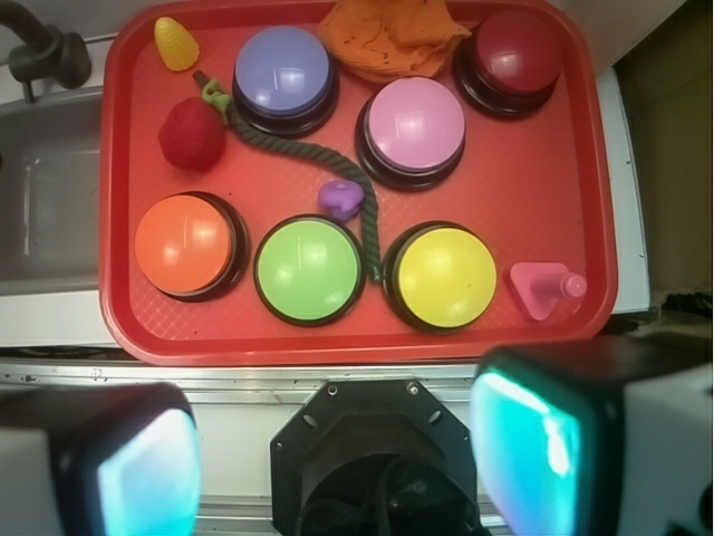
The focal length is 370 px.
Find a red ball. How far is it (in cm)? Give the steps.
Pixel: (192, 135)
Endpoints: (172, 166), (213, 108)
Apparent span = sqrt((213 - 172)^2 + (166 - 108)^2) = 71 px
True span ≈ 5.0 cm
Depth = focal length * true span / apparent span = 370 * 5.0 / 71 = 26.1 cm
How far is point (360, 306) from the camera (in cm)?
27.6
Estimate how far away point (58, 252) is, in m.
0.285
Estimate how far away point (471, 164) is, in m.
0.288
